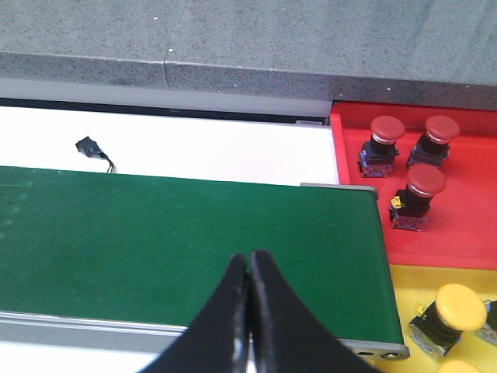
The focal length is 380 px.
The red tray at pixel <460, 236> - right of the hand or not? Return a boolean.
True

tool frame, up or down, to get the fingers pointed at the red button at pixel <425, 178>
To aim directly at the red button at pixel <425, 178>, the end effector must shift, in its own frame, down.

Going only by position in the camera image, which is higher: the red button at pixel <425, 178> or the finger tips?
In the camera image, the red button at pixel <425, 178> appears higher than the finger tips.

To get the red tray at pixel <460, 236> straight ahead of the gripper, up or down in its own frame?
In the gripper's own frame, the vertical direction toward the red tray at pixel <460, 236> is down.

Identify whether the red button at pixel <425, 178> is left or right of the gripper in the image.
Pretty sure it's right.

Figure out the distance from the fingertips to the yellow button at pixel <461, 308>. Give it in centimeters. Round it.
About 26 centimeters.

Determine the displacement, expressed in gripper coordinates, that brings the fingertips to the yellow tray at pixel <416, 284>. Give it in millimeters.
It's 166 millimeters to the right, 165 millimeters down and 229 millimeters forward.

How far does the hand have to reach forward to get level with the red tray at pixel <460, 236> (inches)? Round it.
11 inches from the fingertips.

